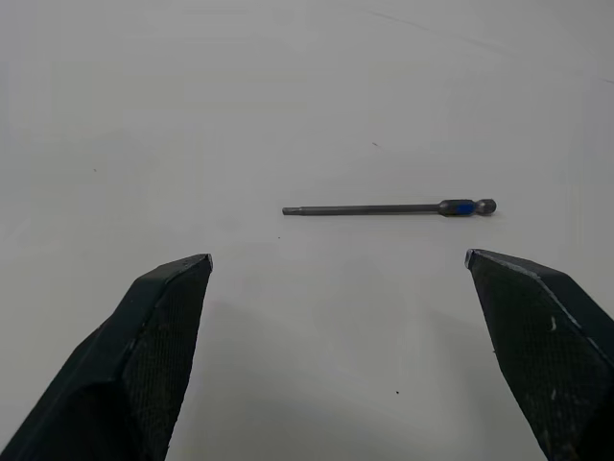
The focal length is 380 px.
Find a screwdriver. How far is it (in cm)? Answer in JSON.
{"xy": [484, 206], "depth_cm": 14.9}
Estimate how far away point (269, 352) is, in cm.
10.6
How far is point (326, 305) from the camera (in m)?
0.119
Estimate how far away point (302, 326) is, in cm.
11.4
